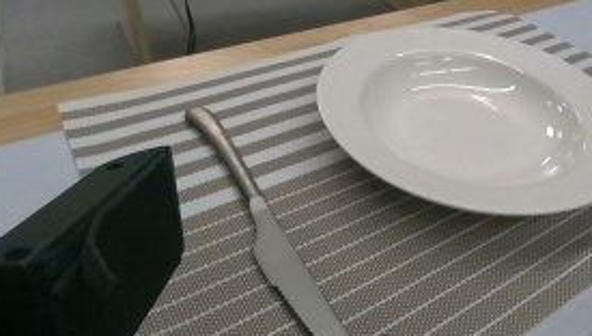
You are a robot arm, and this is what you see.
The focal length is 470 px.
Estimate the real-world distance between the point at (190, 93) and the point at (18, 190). 5.1 inches
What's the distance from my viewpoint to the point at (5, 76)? 66.0 inches
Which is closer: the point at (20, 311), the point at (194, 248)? the point at (20, 311)
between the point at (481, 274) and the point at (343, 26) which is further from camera the point at (343, 26)
